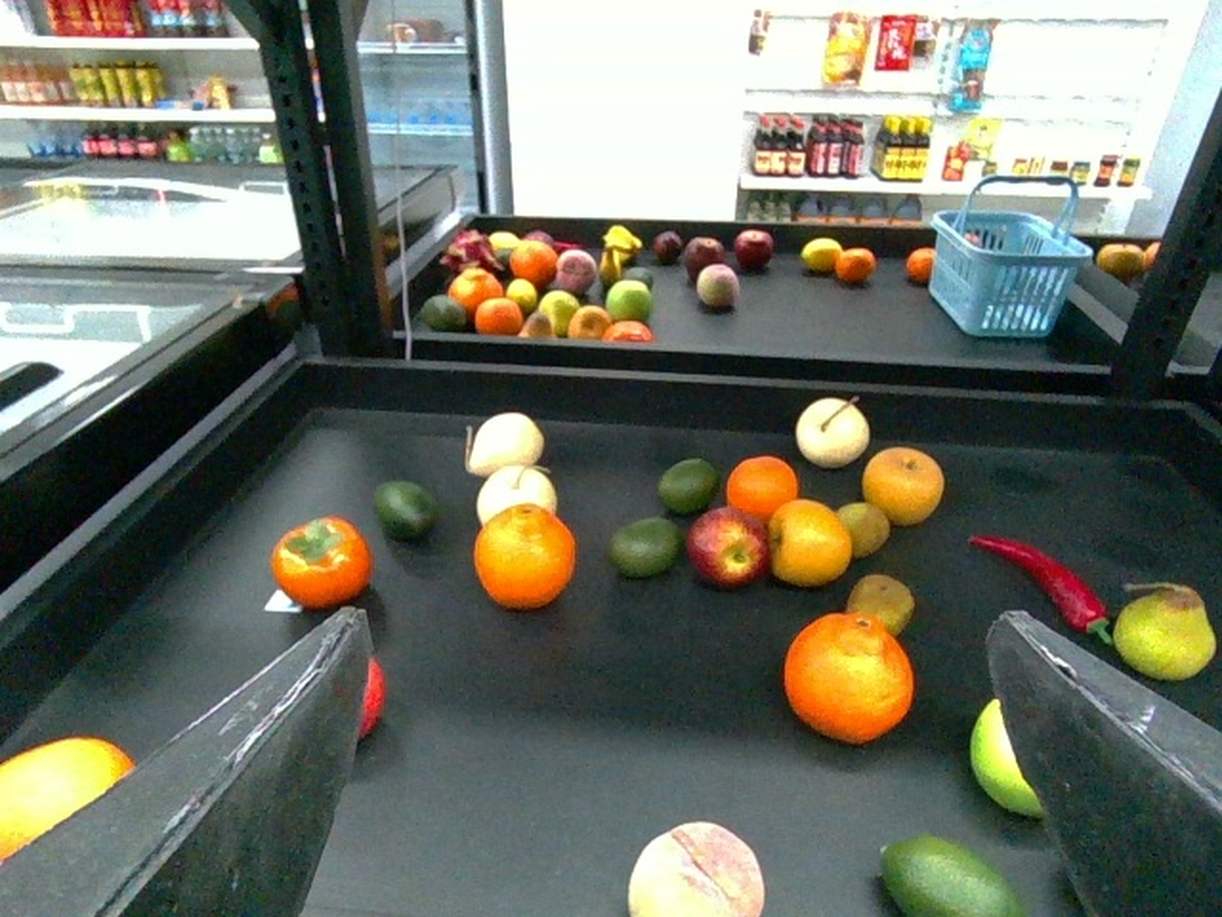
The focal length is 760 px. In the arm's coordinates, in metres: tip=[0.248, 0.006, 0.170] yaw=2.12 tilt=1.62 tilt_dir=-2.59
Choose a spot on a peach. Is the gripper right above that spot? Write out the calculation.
Peach: at (694, 875)
Spot straight below the gripper: below the picture
Offset right in the picture ~ 0.035 m
Offset up in the picture ~ 0.216 m
Picture right, in the arm's axes = (cos(yaw), sin(yaw)) = (cos(2.12), sin(2.12)) = (-0.522, 0.853)
Picture up, in the arm's axes = (-sin(yaw), cos(yaw)) = (-0.853, -0.522)
Move = offset right * picture right + offset up * picture up = 0.035 * (-0.522, 0.853) + 0.216 * (-0.853, -0.522) = (-0.203, -0.083) m
Goal = tip + move = (0.248, 0.006) + (-0.203, -0.083) = (0.045, -0.077) m
Length of the move = sqrt((-0.203)**2 + (-0.083)**2) = 0.219 m
Lined up (within 0.02 m)? 0.219 >= 0.02, so no
